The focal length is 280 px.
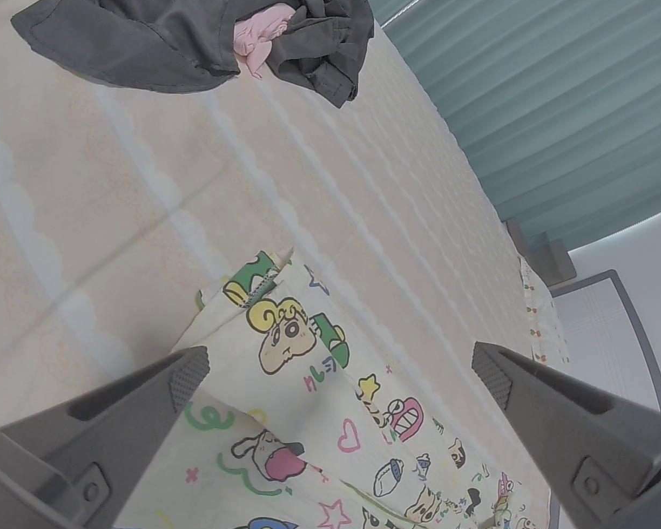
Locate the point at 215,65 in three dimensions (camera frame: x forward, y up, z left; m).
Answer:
(0.188, 0.163, 0.099)

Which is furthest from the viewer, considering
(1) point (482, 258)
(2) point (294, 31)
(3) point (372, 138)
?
(1) point (482, 258)

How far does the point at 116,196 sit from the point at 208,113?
0.104 metres

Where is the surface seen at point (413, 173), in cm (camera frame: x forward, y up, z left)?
(46.6, 15.9, -14.9)

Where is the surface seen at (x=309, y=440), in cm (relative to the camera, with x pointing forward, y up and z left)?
(14.9, -10.0, 1.2)

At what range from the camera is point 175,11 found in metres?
0.134

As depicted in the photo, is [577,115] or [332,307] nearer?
[332,307]

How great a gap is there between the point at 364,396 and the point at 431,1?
59.19 inches

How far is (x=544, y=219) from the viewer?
1.370 m

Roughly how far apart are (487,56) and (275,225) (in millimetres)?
1399

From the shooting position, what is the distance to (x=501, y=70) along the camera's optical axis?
0.965 metres

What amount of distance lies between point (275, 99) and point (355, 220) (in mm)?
152

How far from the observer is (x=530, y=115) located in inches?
41.05

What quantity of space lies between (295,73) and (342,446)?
370 mm

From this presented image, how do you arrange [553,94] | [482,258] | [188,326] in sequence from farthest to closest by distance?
[553,94]
[482,258]
[188,326]

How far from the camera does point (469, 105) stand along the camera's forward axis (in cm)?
113.3

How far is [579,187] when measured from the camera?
1156 mm

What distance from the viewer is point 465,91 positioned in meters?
1.096

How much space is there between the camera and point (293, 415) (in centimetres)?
14.4

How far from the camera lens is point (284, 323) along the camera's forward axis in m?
0.152

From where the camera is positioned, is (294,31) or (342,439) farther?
(294,31)

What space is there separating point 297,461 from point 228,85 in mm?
285

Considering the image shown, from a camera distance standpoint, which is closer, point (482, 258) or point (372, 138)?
point (372, 138)
